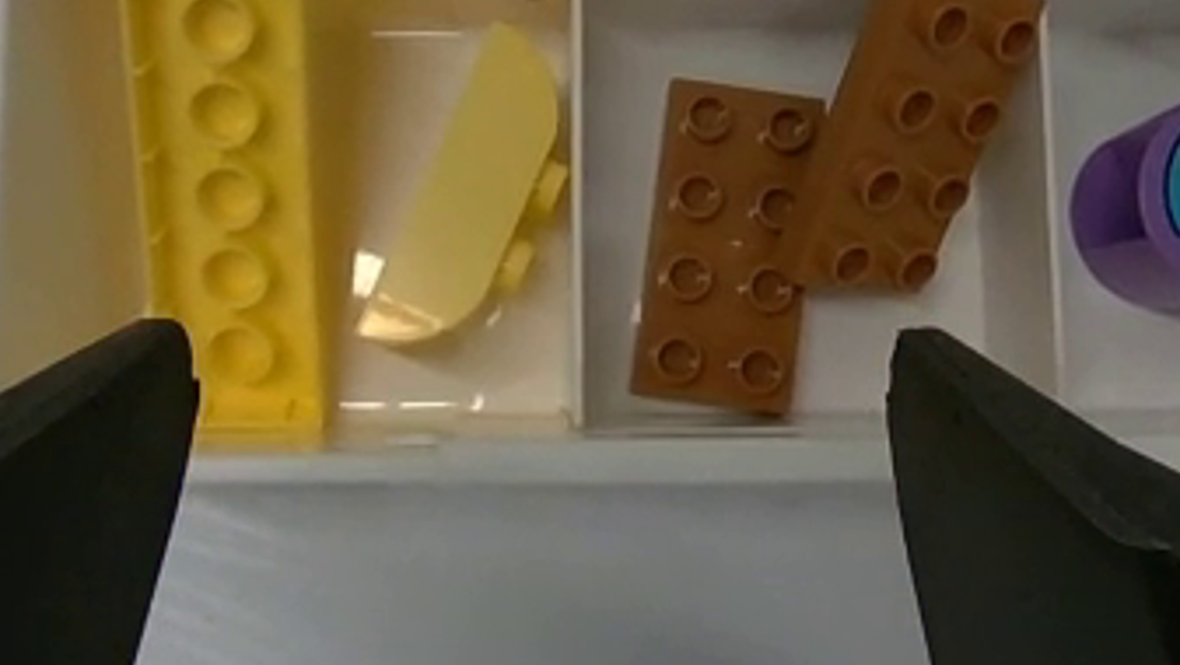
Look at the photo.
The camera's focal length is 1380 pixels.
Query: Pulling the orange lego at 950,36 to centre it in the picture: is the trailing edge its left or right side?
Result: right
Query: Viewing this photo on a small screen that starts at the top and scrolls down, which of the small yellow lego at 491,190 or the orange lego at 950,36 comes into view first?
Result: the orange lego
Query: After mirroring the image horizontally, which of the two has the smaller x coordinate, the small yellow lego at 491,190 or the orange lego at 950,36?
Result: the orange lego
